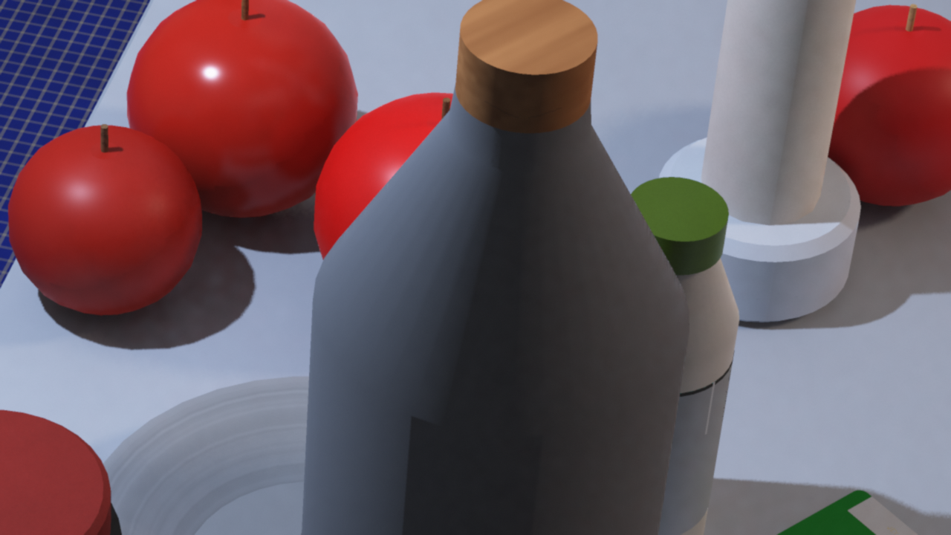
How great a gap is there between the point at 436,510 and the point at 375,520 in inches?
0.74

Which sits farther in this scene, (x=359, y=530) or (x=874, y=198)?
(x=874, y=198)

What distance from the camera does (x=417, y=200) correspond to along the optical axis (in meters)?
0.69

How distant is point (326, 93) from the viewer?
1.07 m

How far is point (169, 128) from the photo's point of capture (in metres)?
1.06

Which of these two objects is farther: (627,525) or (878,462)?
(878,462)

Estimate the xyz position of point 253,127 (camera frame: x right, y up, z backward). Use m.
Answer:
(-0.075, 0.048, -1.053)

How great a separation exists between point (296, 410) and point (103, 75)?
4.543ft

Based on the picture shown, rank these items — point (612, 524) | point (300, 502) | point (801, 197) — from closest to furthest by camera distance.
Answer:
point (612, 524)
point (300, 502)
point (801, 197)

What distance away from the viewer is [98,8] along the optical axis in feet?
7.95

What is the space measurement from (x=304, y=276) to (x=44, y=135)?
1249mm

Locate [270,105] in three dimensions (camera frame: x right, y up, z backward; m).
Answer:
(-0.070, 0.055, -1.053)

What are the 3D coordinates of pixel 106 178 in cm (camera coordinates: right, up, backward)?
(-12.2, 2.9, -102.1)

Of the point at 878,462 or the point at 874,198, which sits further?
the point at 874,198

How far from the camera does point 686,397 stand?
93.4 centimetres

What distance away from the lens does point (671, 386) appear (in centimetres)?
71.1

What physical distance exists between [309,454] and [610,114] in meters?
0.45

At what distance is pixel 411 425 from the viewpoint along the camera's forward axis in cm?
69.3

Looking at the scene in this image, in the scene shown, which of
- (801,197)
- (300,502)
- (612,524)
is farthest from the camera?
(801,197)

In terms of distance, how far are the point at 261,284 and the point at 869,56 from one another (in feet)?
0.75

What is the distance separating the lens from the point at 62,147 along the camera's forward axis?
40.67 inches

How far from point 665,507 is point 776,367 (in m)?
0.12

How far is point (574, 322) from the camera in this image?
27.01 inches
